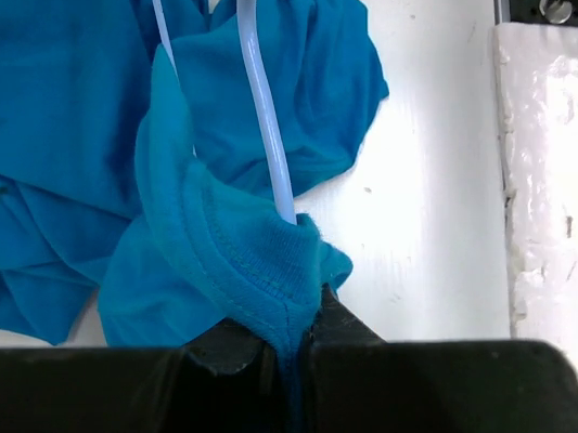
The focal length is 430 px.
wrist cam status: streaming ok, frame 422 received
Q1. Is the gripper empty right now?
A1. No, it's pinching part of a garment.

Q2. How far into the scene is point (x=486, y=129), counting from the camera?
A2. about 34.1 centimeters

Q3. How far is the t-shirt near (x=63, y=104) from me, looking through this camera?
A3. about 26.3 centimeters

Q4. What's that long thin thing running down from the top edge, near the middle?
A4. It looks like a pale lavender cord or drawstring.

Q5. How far does the camera sit from point (x=427, y=314)?
A5. about 32.1 centimeters

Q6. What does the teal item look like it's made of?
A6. Soft knit fabric

Q7. Seen from the camera, which is farther off, point (x=482, y=331) or point (x=31, y=301)?
A7. point (x=482, y=331)

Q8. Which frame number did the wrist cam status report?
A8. It reported frame 422.

